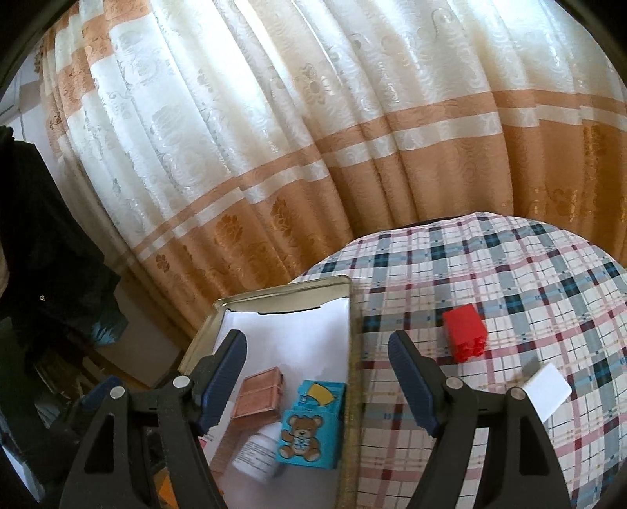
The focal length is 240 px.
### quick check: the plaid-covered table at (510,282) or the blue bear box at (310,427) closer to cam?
Closer: the blue bear box

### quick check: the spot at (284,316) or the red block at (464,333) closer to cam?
Pretty sure it's the red block at (464,333).

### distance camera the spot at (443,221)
It's about 33.2cm away.

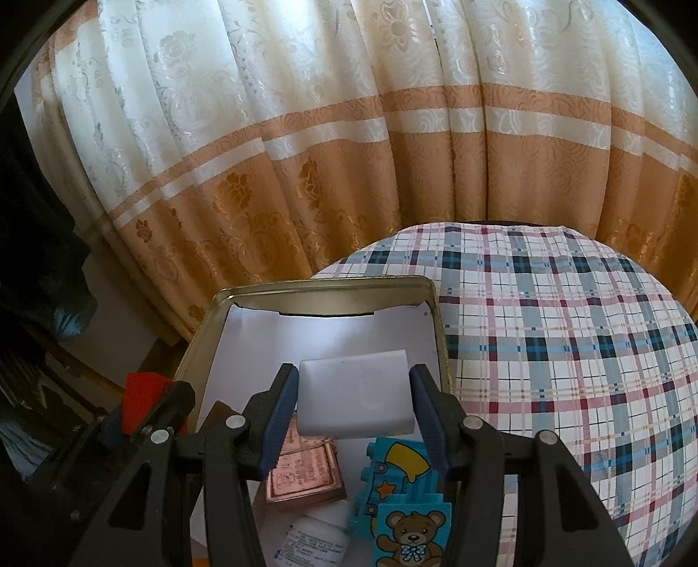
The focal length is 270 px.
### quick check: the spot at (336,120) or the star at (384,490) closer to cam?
Closer: the star at (384,490)

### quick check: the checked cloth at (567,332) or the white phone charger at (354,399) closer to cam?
Pretty sure it's the white phone charger.

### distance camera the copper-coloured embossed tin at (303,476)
It's about 12.1cm away.

